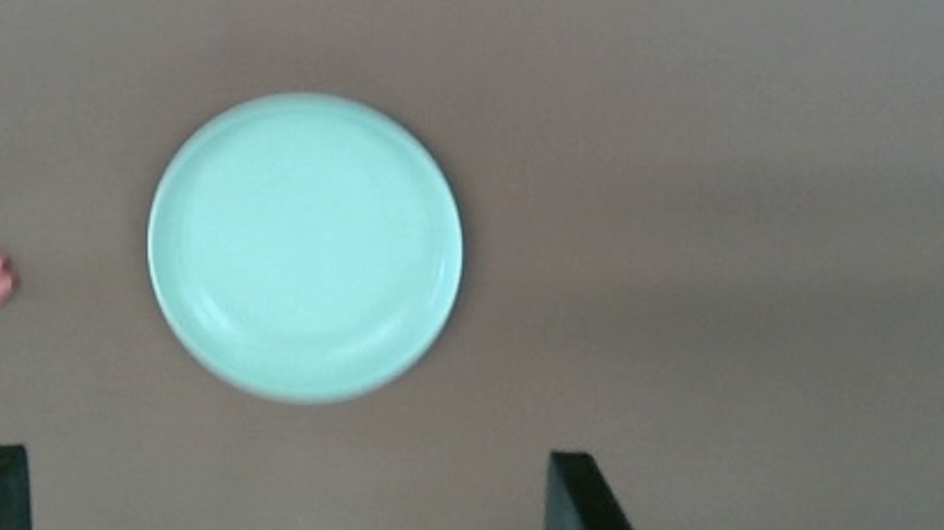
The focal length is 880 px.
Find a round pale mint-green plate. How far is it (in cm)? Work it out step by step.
Location: (305, 244)
Endpoints: (148, 247), (460, 247)
Span in the image = 460 - 148 = 312 px
Actual span ≈ 19.8 cm
Depth = focal length × actual span / span in the image = 880 × 19.8 / 312 = 55.8 cm
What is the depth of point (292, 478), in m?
0.61
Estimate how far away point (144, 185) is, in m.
0.58
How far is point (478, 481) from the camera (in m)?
0.60
